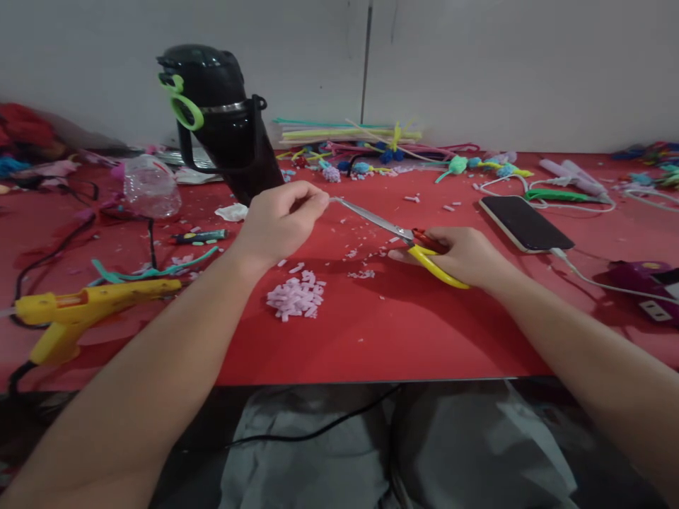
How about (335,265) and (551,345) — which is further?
(335,265)

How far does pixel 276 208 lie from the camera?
0.666ft

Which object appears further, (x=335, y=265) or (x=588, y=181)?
(x=588, y=181)

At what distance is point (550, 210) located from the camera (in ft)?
1.297

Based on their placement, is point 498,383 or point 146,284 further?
point 498,383

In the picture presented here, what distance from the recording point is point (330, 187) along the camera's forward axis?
1.472 feet

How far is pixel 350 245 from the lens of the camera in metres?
0.334

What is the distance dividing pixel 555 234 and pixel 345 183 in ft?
1.205

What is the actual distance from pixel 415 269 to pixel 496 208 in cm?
22.3

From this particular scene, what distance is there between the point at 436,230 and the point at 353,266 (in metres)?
0.120

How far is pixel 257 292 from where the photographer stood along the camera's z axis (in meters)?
0.285

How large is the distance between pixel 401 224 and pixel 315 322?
0.237 m

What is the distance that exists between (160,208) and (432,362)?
0.467m

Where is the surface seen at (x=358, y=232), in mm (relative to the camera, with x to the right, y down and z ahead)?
(29, -44, 351)

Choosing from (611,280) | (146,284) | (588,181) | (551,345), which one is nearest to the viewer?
(551,345)

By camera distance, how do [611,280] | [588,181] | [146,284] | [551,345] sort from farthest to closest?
[588,181], [611,280], [146,284], [551,345]

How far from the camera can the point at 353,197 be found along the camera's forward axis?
1.379 ft

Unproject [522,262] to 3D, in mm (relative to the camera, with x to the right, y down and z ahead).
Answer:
(259, 14, 309)

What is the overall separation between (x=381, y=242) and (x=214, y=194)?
34.0cm

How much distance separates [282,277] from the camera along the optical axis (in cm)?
29.7

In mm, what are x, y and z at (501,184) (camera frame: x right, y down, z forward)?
(329, -189, 449)

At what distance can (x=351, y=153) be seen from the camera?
0.507 metres

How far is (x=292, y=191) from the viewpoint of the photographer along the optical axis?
219mm
